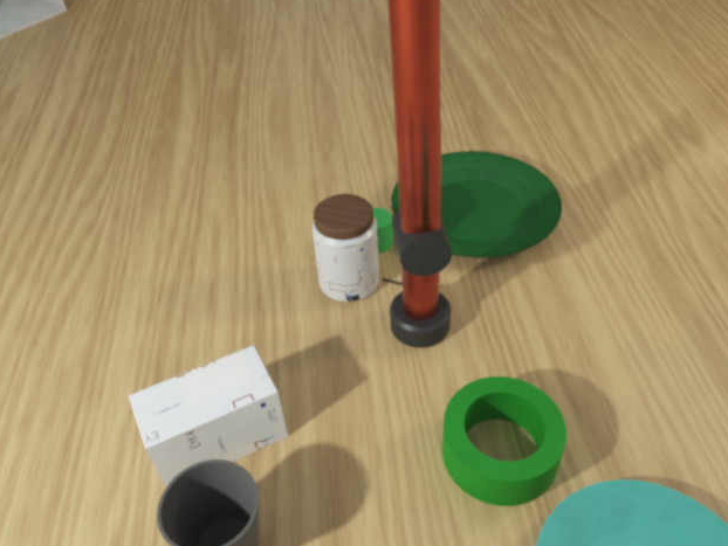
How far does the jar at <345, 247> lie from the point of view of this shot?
About 76.6 cm

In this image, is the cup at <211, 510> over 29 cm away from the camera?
Yep

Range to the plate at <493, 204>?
About 94.9 cm

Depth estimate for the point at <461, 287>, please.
About 84.5 cm

